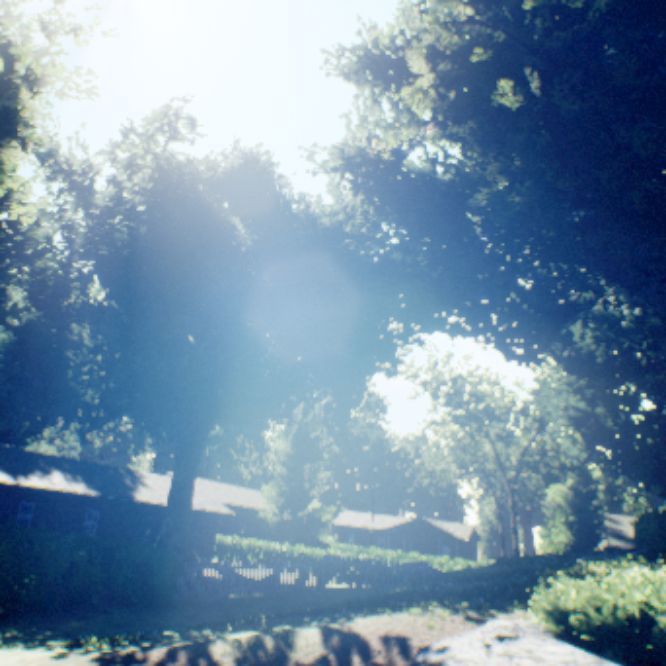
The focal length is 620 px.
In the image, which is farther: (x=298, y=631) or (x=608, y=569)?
(x=608, y=569)

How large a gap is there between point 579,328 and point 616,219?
13841 millimetres

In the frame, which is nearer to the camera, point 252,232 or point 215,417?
point 252,232

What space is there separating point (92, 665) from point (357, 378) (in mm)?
34604

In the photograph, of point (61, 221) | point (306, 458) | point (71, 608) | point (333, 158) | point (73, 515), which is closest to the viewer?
point (71, 608)

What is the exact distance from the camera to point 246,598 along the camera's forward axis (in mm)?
27898

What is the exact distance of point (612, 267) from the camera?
24.8m

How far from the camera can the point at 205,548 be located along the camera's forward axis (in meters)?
51.1

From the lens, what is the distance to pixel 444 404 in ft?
210

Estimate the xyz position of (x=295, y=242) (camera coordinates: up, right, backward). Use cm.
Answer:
(562, -240, -3682)

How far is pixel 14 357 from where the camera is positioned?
3633cm

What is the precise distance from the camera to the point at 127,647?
1136cm

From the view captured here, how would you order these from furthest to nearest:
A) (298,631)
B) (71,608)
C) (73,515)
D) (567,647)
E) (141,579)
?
(73,515)
(141,579)
(71,608)
(298,631)
(567,647)

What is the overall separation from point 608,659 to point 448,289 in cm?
2164

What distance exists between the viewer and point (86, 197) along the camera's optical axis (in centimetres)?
3684

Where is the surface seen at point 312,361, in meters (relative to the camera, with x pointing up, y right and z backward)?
(-1.50, -1.55, -41.55)

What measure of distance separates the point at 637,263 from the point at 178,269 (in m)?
23.1

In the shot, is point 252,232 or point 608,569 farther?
point 252,232

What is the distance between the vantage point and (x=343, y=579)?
30.8 metres

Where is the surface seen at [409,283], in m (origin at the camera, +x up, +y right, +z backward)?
(2.57, 3.46, -29.81)

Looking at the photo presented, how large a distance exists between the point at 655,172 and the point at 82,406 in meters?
32.2

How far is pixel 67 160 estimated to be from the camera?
1456 inches

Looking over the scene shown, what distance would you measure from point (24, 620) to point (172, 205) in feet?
80.9
